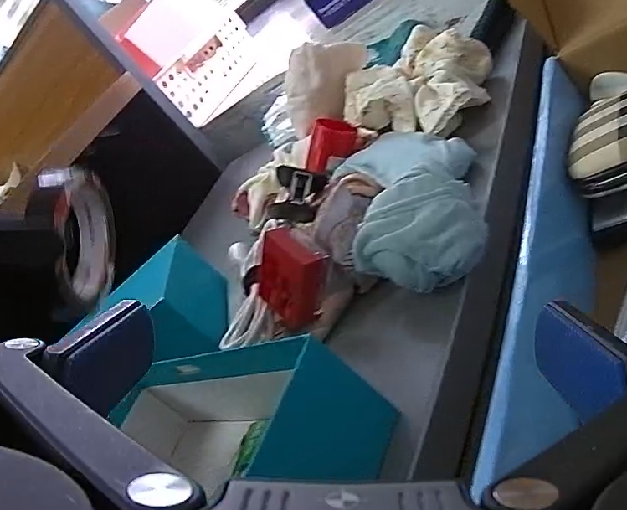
[request] Work out how far pixel (290, 69) is from the camera's viewpoint.
[reply] Approx. 16.7 in
[request] Work out how far pixel (337, 234) is from the camera's viewpoint.
[reply] Approx. 12.1 in
[request] Work out how far pixel (244, 363) is from the camera's viewpoint.
[reply] Approx. 10.2 in
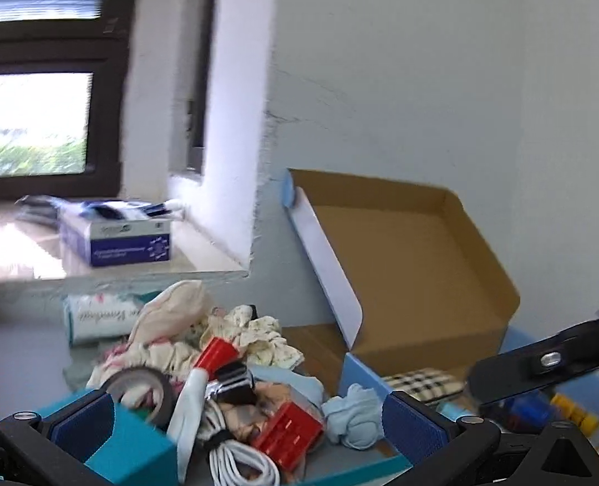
[request] Work out how far pixel (432, 24) is from the camera's viewpoint.
[reply] Approx. 24.9 in
[request] Work out how far pixel (229, 209) is from the camera's viewpoint.
[reply] Approx. 26.5 in
[request] Work out how far pixel (99, 349) is from the camera's viewpoint.
[reply] Approx. 15.7 in
